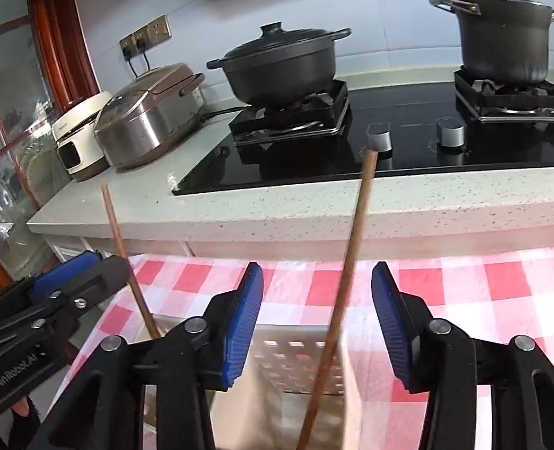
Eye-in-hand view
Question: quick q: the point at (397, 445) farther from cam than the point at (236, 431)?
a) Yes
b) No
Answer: a

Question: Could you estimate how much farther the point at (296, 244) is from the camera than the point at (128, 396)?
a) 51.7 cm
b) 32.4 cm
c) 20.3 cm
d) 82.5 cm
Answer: b

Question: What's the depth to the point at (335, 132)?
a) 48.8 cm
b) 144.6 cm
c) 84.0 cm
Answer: a

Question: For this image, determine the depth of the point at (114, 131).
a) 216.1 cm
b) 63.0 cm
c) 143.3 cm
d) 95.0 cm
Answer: b

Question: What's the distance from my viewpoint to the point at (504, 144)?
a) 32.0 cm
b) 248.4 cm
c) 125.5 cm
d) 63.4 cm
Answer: a

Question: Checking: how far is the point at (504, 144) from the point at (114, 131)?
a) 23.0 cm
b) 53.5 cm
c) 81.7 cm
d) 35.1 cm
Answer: c

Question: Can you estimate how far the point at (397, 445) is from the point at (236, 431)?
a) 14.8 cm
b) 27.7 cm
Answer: a

